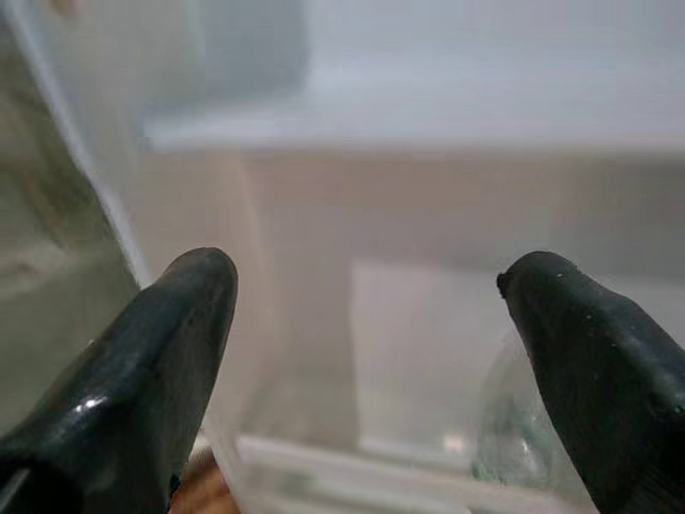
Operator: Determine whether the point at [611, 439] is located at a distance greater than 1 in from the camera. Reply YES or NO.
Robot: YES.
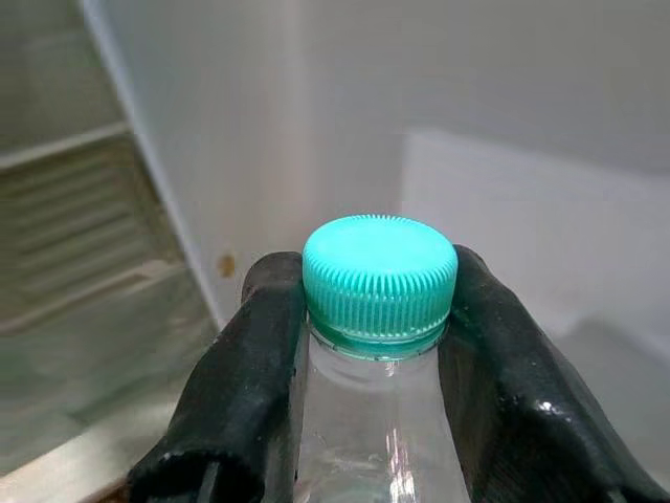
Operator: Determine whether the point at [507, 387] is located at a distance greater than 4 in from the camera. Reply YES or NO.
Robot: NO.
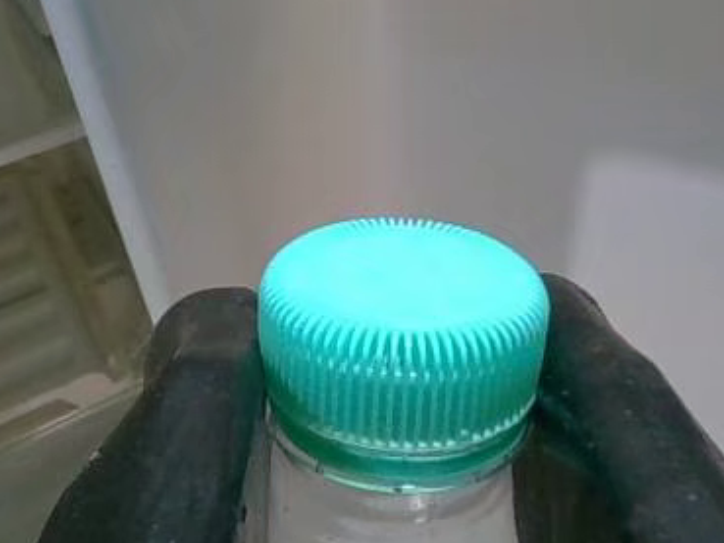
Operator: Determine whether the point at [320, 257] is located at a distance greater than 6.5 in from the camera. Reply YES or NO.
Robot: NO.
